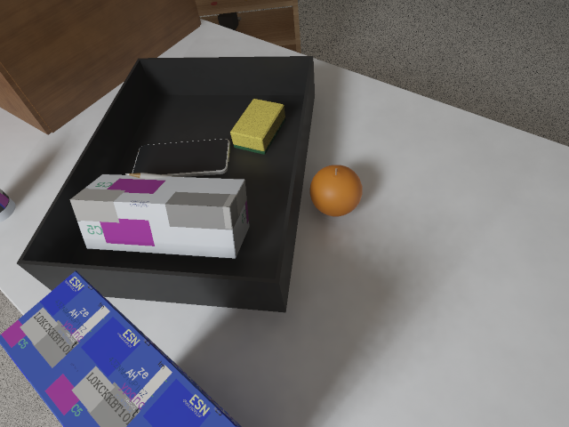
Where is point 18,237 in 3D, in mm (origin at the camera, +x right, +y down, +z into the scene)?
(-380, 34, 567)

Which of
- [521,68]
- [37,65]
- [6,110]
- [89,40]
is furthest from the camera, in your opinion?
[521,68]

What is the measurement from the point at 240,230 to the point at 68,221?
232 millimetres

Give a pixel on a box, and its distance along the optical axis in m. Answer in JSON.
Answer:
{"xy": [164, 215], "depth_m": 0.460}

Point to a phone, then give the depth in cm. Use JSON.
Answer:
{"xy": [184, 158], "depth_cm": 61.4}

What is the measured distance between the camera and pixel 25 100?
0.64m

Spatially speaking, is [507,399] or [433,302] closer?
[507,399]

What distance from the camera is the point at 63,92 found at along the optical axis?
68.6 cm

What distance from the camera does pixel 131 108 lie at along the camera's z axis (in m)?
0.66

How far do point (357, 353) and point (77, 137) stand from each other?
58.0 cm

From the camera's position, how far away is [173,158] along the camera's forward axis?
0.62 m

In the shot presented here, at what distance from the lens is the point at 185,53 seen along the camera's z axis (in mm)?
813

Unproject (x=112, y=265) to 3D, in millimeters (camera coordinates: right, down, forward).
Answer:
(-225, 68, 519)

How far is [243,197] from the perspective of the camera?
1.623 feet

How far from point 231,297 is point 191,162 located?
0.25 metres

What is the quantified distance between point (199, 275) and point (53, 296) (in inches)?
6.72

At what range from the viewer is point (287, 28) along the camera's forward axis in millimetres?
1521

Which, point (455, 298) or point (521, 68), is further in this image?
point (521, 68)

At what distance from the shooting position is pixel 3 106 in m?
0.74
